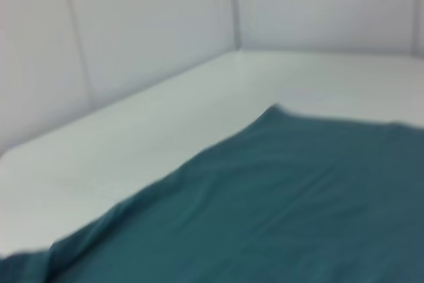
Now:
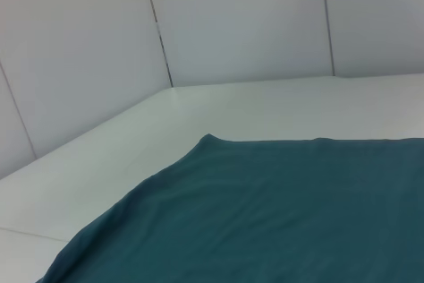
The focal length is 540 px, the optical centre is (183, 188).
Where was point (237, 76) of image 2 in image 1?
[309, 45]
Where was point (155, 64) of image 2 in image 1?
[223, 23]
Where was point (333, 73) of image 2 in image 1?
[414, 52]
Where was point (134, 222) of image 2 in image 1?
[191, 189]
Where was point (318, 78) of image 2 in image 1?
[398, 56]
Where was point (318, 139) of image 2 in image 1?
[395, 123]
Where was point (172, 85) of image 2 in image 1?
[238, 47]
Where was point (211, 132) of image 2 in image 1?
[278, 101]
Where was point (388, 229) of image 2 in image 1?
out of view
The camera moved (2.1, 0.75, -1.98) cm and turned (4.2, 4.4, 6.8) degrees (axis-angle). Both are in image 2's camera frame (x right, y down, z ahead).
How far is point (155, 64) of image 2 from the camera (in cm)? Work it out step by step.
In image 1: (223, 23)
Lens distortion: small
Without the rotation = (223, 23) rotated by (-4.2, -4.4, -6.8) degrees = (164, 64)
Shift in x = 164 − 155 = 9 px, too small to triangulate
Depth by eye ≈ 118.3 cm
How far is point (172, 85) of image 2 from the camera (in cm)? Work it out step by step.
In image 1: (238, 47)
Lens distortion: small
Without the rotation = (238, 47) rotated by (-4.2, -4.4, -6.8) degrees = (181, 86)
Shift in x = 181 − 172 = 9 px, too small to triangulate
Depth by eye ≈ 121.8 cm
